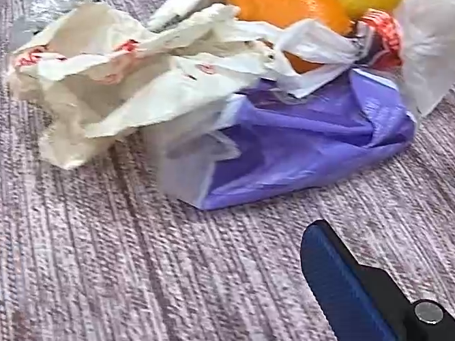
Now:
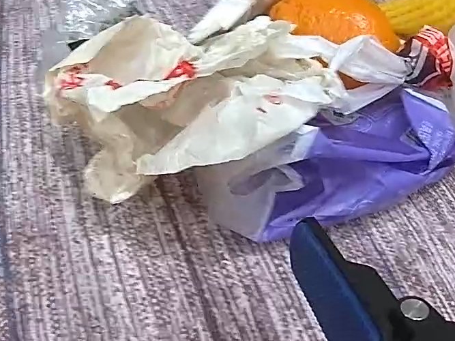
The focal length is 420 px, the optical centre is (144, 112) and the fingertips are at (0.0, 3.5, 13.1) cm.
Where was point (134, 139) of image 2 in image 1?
[83, 109]
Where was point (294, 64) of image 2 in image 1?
[242, 46]
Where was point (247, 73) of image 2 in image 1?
[193, 53]
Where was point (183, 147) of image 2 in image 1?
[123, 113]
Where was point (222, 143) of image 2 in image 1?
[154, 107]
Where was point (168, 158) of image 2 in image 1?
[109, 123]
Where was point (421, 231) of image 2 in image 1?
[372, 205]
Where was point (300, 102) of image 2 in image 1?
[233, 73]
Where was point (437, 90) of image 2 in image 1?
[388, 69]
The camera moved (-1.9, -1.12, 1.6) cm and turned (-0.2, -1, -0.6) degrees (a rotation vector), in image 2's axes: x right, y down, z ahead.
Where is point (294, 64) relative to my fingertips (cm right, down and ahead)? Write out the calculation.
Match in image 1: (242, 46)
Lens distortion: too large to triangulate
Estimated depth: about 17.7 cm
Right of the camera: about 6.7 cm
Down from the camera: about -2.1 cm
Offset = (right, down, depth) - fingertips = (6.7, -2.1, 17.7) - (0.0, 3.5, 13.1) = (6.7, -5.6, 4.6) cm
Would the fingertips close on that exact spot? no
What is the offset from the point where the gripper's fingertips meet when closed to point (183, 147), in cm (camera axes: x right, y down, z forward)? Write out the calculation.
Match in image 1: (123, 113)
Lens distortion: small
With the camera's turn undone = (123, 113) rotated by (0.2, 1, 0.6) degrees = (130, 111)
Disparity in x = 130 - 183 = -53 px
Pixels from centre = 130 - 144 = -14 px
Depth = (focal length * move right - pixels from centre * move ahead) / disparity = (420 * (-1.9) - (-14) * 1.6) / (-53) = (-798 - (-22.4)) / (-53) = -775.6 / (-53) = 14.6 cm
Right of the camera = (x - centre x) * depth / focal length = (183 - 144) * 14.6 / 420 = 1.4 cm
Down from the camera = (y - centre y) * depth / focal length = (147 - 112) * 14.6 / 420 = 1.2 cm
Offset = (right, down, depth) - fingertips = (1.4, 1.2, 14.6) - (0.0, 3.5, 13.1) = (1.4, -2.3, 1.5) cm
Would the fingertips close on that exact spot? no
